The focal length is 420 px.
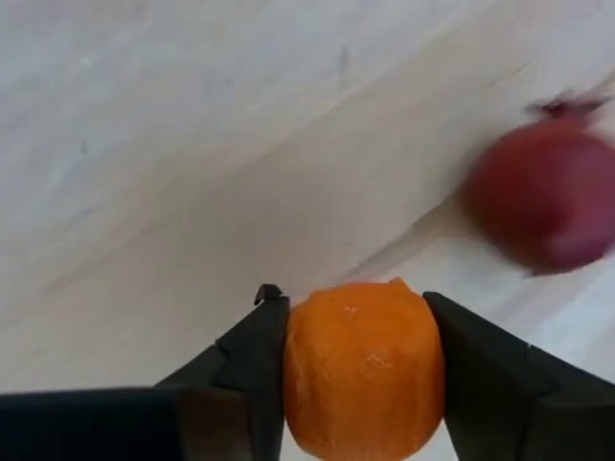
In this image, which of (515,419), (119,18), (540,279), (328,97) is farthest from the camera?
(540,279)

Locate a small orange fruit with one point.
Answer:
(363, 372)

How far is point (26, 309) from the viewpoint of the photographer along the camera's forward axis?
115 millimetres

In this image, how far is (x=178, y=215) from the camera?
4.88 inches

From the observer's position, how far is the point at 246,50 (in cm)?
12.3

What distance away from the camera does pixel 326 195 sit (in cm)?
13.7

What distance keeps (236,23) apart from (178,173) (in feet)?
0.153

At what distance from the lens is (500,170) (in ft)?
0.395

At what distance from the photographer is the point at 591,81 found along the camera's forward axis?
16.3 cm

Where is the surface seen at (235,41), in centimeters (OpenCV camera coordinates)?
(-2.1, -5.5, 12.2)

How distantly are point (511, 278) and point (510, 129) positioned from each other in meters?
0.059

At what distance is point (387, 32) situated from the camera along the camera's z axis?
135mm

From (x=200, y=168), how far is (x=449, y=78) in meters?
0.091

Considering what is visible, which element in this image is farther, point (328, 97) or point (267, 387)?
point (328, 97)

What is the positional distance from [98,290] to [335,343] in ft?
0.250

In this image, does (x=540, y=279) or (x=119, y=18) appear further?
(x=540, y=279)

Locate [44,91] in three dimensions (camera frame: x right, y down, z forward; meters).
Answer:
(-0.069, -0.036, 0.109)

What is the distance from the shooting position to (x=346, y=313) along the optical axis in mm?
86
